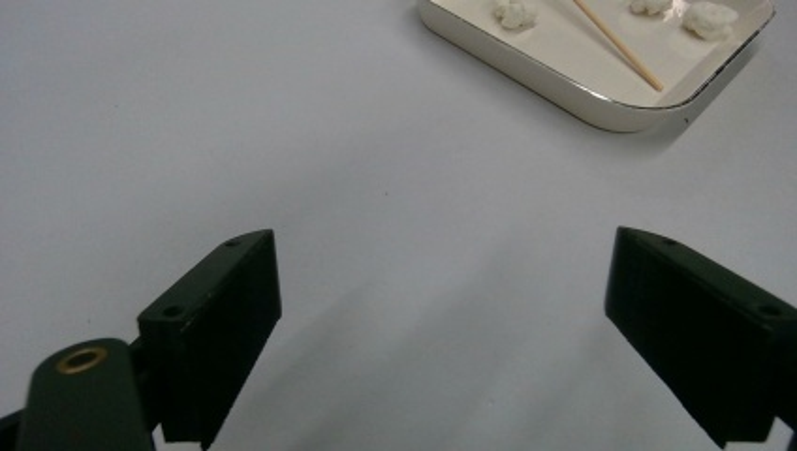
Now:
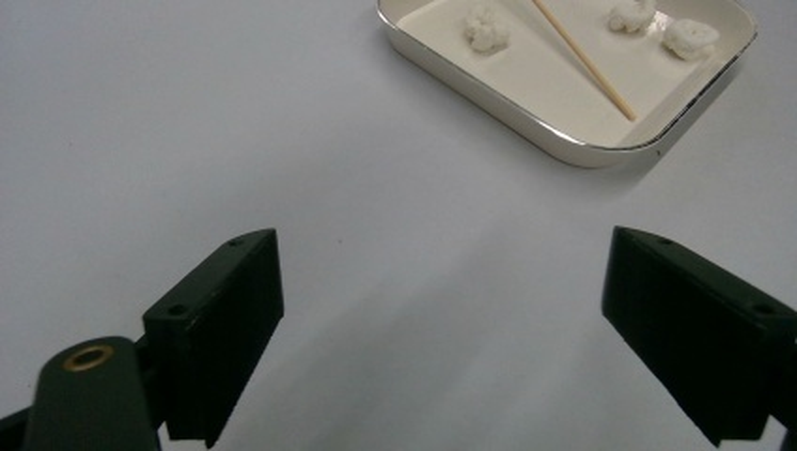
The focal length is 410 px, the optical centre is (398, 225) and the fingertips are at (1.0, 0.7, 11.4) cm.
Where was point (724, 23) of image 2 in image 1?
[741, 5]
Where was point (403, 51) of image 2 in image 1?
[435, 28]
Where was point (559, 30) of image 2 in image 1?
[585, 10]
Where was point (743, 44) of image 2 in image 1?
[761, 22]
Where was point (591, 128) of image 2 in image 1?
[622, 94]
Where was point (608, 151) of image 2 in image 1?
[641, 110]
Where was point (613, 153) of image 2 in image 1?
[646, 112]
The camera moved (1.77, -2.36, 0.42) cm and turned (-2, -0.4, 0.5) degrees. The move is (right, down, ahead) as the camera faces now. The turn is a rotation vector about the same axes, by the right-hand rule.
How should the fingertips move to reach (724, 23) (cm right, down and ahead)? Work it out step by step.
Same point in image 1: (741, 5)
Lens distortion: small
Without the rotation = (741, 5) rotated by (2, 0.4, -0.5) degrees = (751, -18)
Parallax in y = -18 - 23 = -41 px
Pixels from centre = -18 - 225 = -243 px
Depth = (focal length * move down - pixels from centre * move ahead) / parallax = (410 * (-2.36) - (-243) * 0.42) / (-41) = (-967.6 - (-102.06)) / (-41) = -865.54 / (-41) = 21.1 cm
Right of the camera ≈ 17.0 cm
Down from the camera ≈ -10.6 cm
Offset = (right, down, depth) - fingertips = (17.0, -10.6, 21.1) - (1.0, 0.7, 11.4) = (16.0, -11.3, 9.7) cm
Between the fingers? no
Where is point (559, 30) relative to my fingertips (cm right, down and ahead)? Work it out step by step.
Same point in image 1: (585, 10)
Lens distortion: small
Without the rotation = (585, 10) rotated by (2, 0.4, -0.5) degrees = (590, -11)
Parallax in y = -11 - 30 = -41 px
Pixels from centre = -11 - 225 = -236 px
Depth = (focal length * move down - pixels from centre * move ahead) / parallax = (410 * (-2.36) - (-236) * 0.42) / (-41) = (-967.6 - (-99.12)) / (-41) = -868.48 / (-41) = 21.2 cm
Right of the camera = (x - centre x) * depth / focal length = (559 - 398) * 21.2 / 410 = 8.3 cm
Down from the camera = (y - centre y) * depth / focal length = (30 - 225) * 21.2 / 410 = -10.1 cm
Offset = (right, down, depth) - fingertips = (8.3, -10.1, 21.2) - (1.0, 0.7, 11.4) = (7.3, -10.8, 9.8) cm
Between the fingers? no
